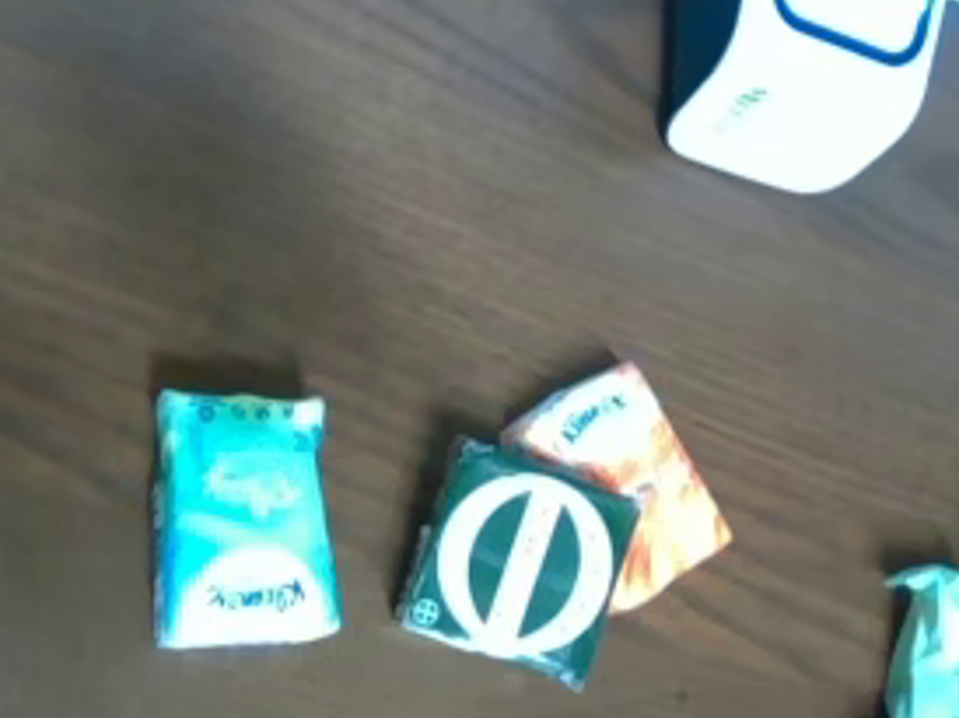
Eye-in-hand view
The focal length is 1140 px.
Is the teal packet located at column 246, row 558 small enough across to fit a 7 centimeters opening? Yes
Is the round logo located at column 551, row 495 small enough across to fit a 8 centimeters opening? Yes
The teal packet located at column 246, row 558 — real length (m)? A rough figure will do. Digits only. 0.07
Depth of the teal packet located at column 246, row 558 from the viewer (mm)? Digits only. 330
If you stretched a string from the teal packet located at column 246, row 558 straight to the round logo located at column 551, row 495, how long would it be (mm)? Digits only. 100
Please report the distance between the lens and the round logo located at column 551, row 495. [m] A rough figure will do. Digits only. 0.36
